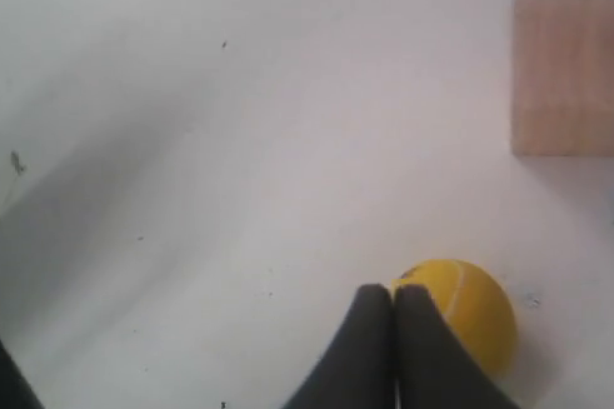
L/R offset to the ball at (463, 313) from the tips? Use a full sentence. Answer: I need to move sideways to line up with the ball at (463, 313), and the move is 3.7 cm right.
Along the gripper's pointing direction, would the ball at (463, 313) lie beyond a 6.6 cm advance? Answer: yep
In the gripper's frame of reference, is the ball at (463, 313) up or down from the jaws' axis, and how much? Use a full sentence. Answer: The up/down move of the end effector in its own frame that lines it up with the ball at (463, 313) is 6.8 cm down.
